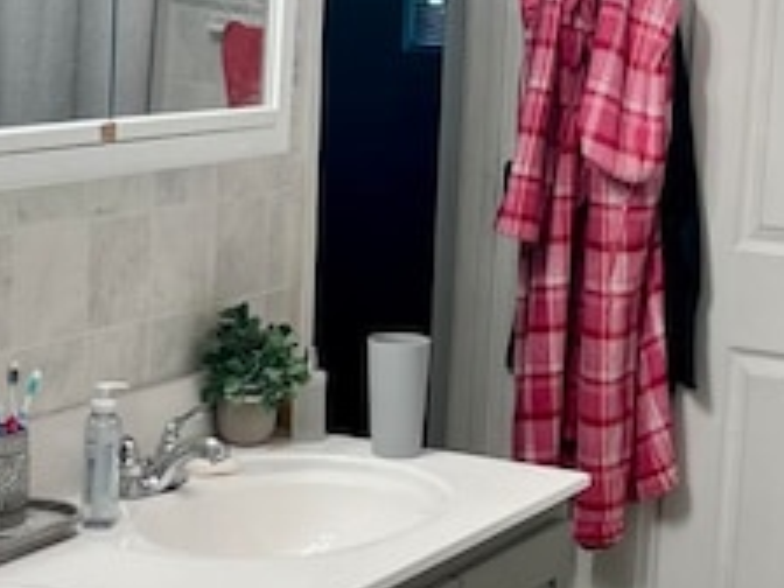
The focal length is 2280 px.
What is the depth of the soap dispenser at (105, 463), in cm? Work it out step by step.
Endpoints: (107, 383), (99, 527)
Actual size ≈ 18.0 cm
Size in pixels = √((107 - 99)² + (527 - 383)²) = 144 px
Depth = focal length × actual size / size in pixels = 2280 × 18.0 / 144 = 285.0 cm
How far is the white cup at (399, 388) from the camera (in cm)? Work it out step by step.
Endpoints: (399, 332), (399, 459)
Actual size ≈ 18.2 cm
Size in pixels = 459 - 332 = 127 px
Depth = focal length × actual size / size in pixels = 2280 × 18.2 / 127 = 326.7 cm
